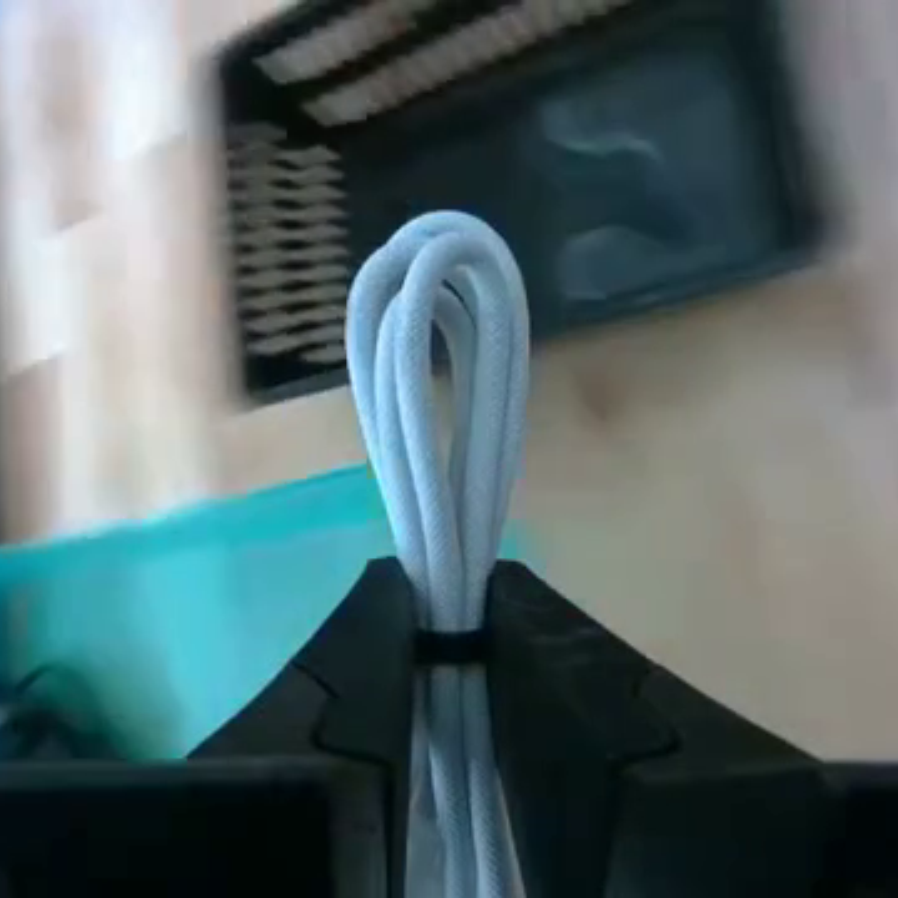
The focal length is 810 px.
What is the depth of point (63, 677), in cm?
33.1
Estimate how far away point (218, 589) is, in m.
0.291
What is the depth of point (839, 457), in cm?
19.3
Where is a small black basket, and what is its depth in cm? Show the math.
Position in the image: (584, 120)
Endpoints: (227, 214), (789, 100)
Size in the image = sqrt((789 - 227)^2 + (214 - 100)^2) = 573 px
True size ≈ 15.3 cm
Distance = focal length * true size / size in the image = 810 * 15.3 / 573 = 21.6 cm
